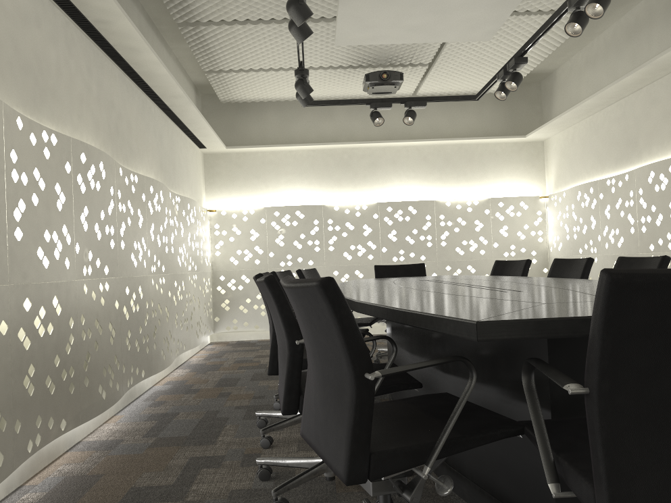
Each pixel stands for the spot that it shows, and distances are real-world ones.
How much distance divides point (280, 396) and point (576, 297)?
100 centimetres

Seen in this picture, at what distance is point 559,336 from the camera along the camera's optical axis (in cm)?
120

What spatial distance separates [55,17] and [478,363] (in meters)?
2.41

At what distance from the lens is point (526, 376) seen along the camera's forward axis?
4.25 ft

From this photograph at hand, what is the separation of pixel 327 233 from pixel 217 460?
4.03 m

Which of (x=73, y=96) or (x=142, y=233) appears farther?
(x=142, y=233)

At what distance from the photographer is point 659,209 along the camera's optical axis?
433 cm

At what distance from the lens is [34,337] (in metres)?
2.26

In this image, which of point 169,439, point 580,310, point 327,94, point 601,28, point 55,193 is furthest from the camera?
point 327,94

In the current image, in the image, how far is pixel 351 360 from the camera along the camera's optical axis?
4.20 feet

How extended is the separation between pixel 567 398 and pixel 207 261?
4867 millimetres

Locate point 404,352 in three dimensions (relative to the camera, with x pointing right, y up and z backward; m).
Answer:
(0.30, -0.43, -2.59)

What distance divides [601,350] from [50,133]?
235cm

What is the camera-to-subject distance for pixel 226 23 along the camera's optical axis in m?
4.21

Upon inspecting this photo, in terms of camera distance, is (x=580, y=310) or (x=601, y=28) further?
(x=601, y=28)

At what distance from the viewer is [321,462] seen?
2068 millimetres

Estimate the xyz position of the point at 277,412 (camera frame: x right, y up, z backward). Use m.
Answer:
(-0.28, -0.77, -2.86)

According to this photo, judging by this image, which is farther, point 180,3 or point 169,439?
point 180,3

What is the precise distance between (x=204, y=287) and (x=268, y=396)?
95.0 inches

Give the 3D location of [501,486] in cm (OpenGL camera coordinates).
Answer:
(47, -67, -172)

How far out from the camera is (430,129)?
6525 mm

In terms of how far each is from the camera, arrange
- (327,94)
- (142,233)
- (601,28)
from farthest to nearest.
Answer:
(327,94) → (601,28) → (142,233)

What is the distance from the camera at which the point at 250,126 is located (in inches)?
254
